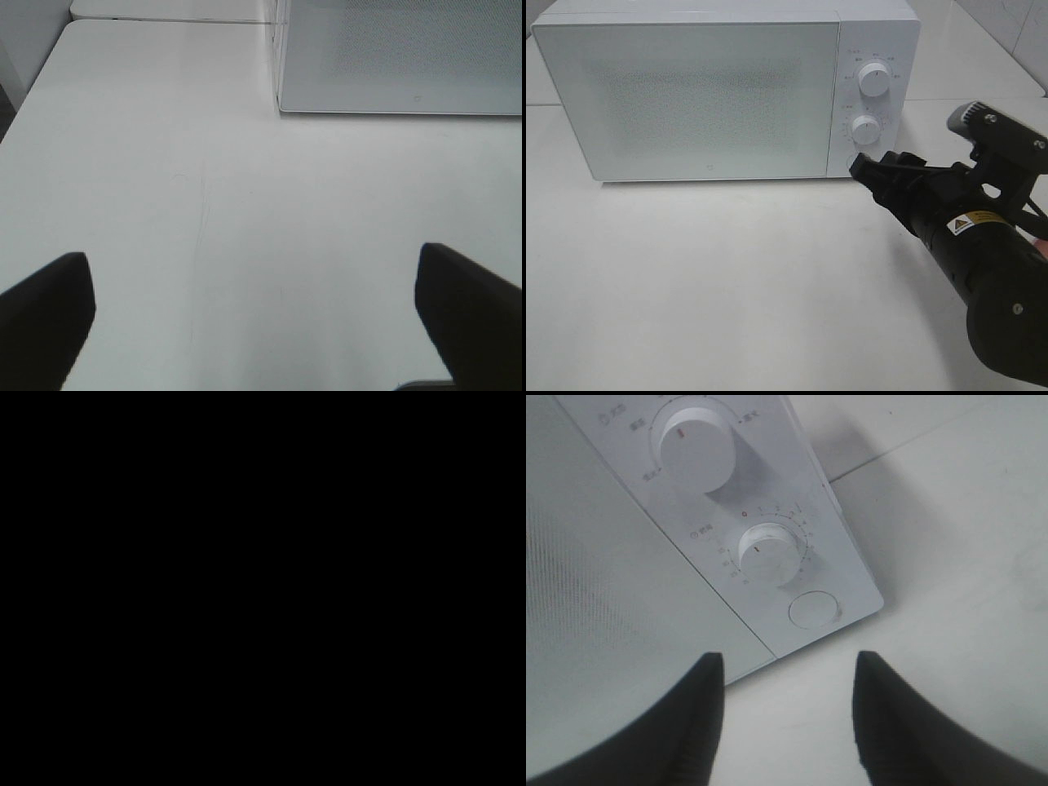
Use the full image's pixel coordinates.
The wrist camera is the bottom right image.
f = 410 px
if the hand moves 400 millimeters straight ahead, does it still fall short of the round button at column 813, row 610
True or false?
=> false
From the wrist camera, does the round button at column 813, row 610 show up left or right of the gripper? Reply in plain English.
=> For the round button at column 813, row 610, it's right.
